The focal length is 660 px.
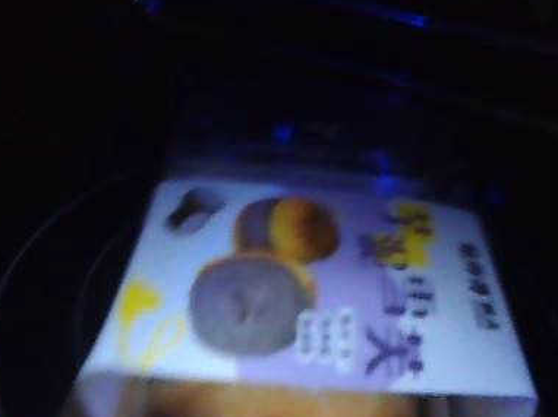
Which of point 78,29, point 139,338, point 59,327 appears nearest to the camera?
point 139,338

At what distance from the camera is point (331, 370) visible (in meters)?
0.092

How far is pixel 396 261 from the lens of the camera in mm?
106

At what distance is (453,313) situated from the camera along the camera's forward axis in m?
0.100

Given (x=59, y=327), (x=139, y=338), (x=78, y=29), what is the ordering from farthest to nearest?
1. (x=78, y=29)
2. (x=59, y=327)
3. (x=139, y=338)

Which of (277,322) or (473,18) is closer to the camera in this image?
(277,322)

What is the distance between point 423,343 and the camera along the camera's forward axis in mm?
95

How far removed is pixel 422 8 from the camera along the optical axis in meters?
0.310

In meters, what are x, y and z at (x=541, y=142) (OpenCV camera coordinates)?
(0.118, -0.029, 0.292)

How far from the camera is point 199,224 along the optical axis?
111 millimetres

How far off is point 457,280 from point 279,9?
0.781 feet

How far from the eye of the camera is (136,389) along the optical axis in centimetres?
9.1

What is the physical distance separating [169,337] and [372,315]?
0.029 metres

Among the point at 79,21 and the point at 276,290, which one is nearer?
the point at 276,290

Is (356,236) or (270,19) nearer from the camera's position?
(356,236)

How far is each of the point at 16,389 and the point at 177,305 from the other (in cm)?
8.1

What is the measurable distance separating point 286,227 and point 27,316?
0.318 feet

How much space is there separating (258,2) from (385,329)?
0.822ft

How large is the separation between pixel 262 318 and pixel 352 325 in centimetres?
1.3

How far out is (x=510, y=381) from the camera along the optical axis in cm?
9.3

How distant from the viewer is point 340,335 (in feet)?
0.314

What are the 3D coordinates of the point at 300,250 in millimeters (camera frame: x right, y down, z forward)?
(4, 7, 106)

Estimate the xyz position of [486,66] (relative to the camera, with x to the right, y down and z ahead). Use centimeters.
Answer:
(9.8, -6.7, 30.8)
